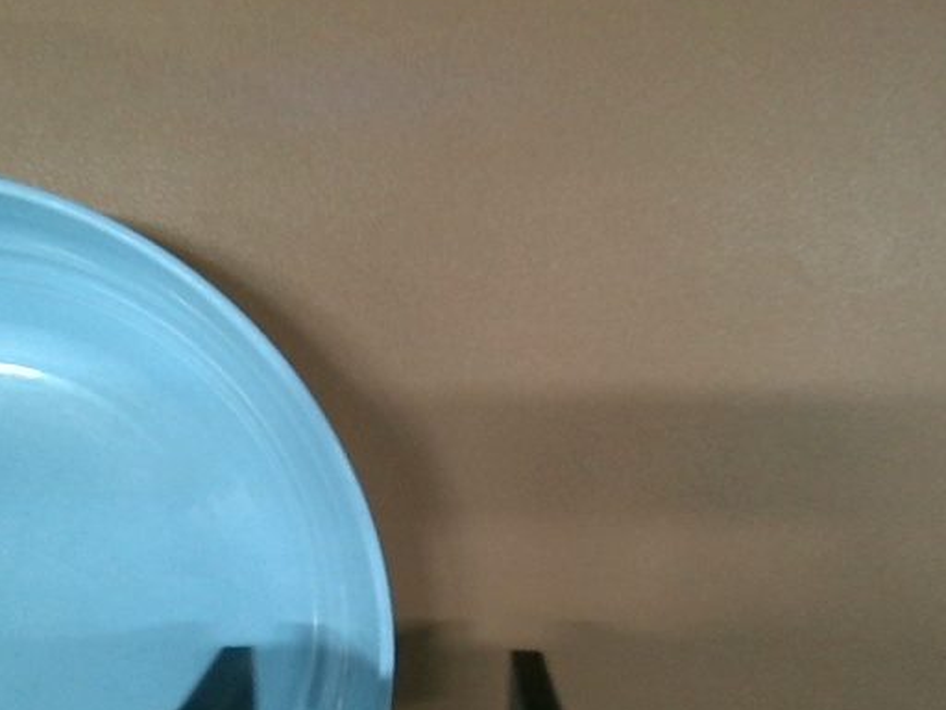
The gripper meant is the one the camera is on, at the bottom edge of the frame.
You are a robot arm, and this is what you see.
fingertip approach distance the blue plate at (98, 489) (centimetres)	1
in-plane offset from the tool axis to the blue plate at (98, 489) (centimetres)	7 to the left, then 4 up
